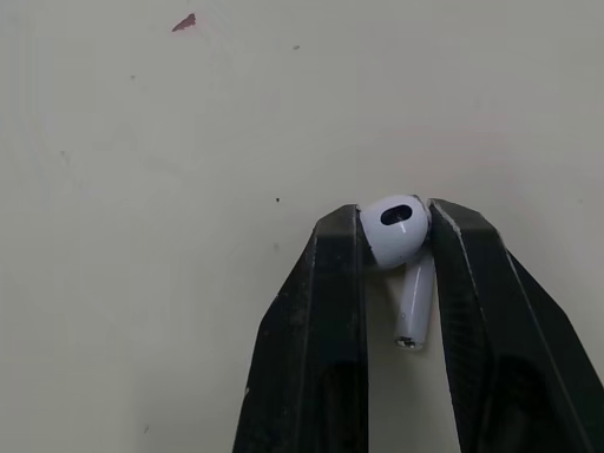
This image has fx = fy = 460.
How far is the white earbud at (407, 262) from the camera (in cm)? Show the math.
True size ~ 2.8 cm
Opposite edges: (389, 197), (426, 328)
Size in the image = sqrt((426 - 389)**2 + (328 - 197)**2) = 136 px
Distance from the camera = focal length * true size / size in the image = 460 * 2.8 / 136 = 9.5 cm
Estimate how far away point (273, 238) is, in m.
0.100
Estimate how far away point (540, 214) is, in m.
0.106
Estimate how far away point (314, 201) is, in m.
0.104
